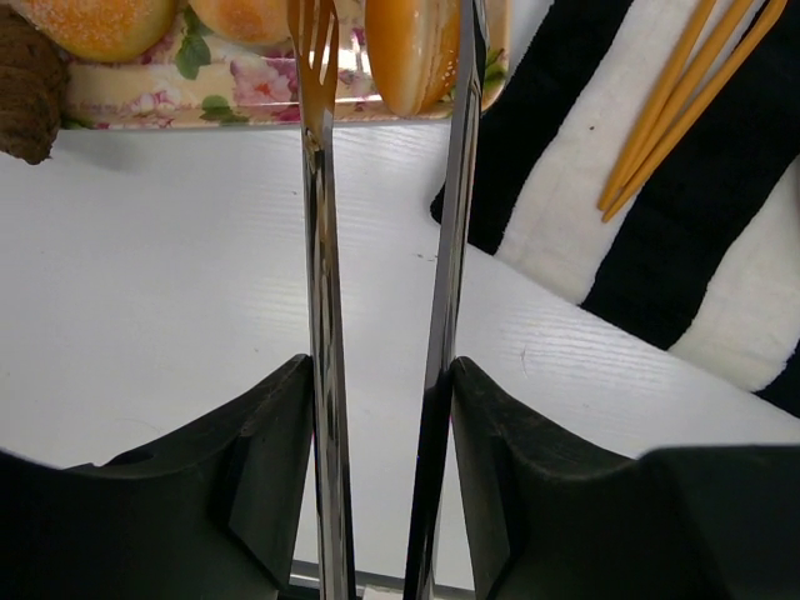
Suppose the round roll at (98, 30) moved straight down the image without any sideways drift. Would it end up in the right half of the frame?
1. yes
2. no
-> 2.
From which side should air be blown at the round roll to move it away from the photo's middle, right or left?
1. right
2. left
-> 1.
